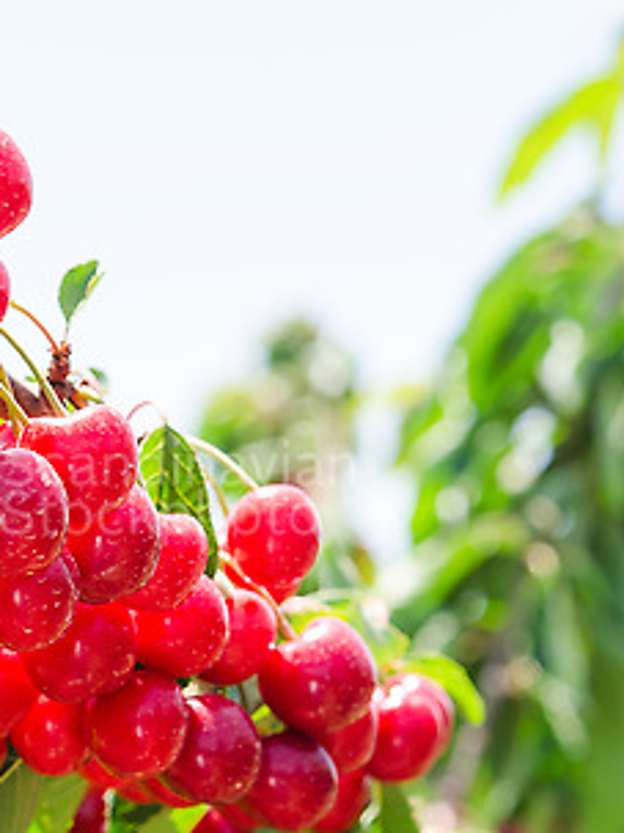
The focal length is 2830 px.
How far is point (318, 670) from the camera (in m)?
0.59
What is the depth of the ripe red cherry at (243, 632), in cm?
59.6
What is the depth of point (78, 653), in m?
0.55
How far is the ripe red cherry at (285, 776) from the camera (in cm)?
59.3
